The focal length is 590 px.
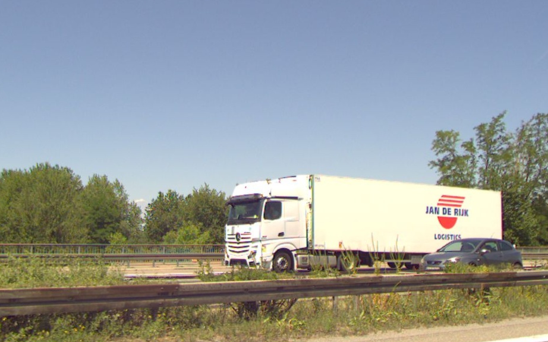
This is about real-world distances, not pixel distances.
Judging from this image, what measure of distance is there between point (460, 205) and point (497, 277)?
19650 millimetres

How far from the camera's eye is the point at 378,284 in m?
10.2

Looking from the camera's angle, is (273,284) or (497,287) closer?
(273,284)

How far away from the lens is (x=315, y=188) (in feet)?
83.1

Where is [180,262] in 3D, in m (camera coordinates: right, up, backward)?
(-4.56, -4.30, -27.98)

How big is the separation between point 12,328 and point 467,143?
59175 mm

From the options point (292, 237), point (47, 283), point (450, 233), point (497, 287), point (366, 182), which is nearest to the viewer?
point (47, 283)

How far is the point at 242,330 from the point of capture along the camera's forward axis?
25.3 feet

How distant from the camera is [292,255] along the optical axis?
24.3 meters

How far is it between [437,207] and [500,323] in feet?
69.5

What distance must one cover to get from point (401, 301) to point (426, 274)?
0.66 meters

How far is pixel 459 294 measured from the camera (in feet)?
39.2

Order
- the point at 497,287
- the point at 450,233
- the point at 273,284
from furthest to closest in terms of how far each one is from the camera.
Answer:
the point at 450,233 → the point at 497,287 → the point at 273,284

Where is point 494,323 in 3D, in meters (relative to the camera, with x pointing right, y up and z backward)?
(3.39, -2.30, -9.46)

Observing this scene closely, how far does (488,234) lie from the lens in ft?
107

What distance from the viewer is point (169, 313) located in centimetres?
770

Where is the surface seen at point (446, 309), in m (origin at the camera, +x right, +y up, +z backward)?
(2.87, -2.27, -10.22)

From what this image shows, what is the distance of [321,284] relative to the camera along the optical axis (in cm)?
934

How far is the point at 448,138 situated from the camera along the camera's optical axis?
60.4m

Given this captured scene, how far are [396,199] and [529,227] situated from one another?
32934mm

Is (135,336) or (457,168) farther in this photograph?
(457,168)

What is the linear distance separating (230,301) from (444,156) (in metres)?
56.0

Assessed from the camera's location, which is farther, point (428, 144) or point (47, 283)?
point (428, 144)
